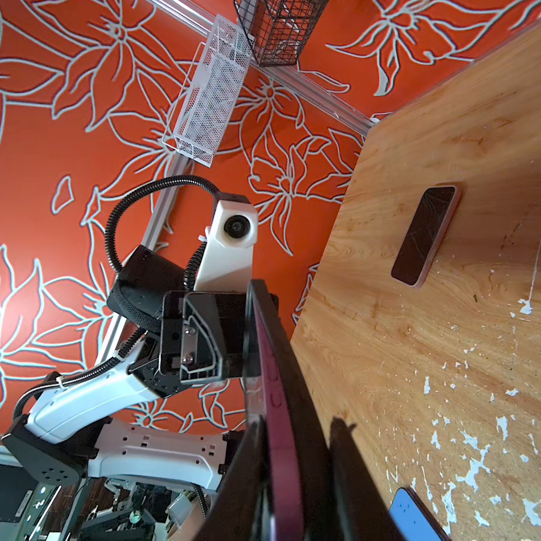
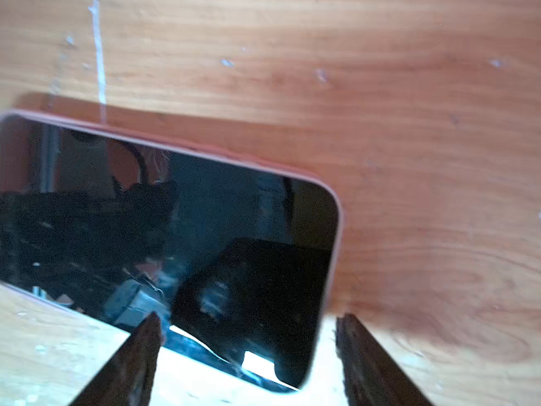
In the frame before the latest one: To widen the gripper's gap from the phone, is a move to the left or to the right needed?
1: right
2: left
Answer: 2
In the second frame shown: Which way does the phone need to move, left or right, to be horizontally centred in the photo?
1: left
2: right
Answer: 2
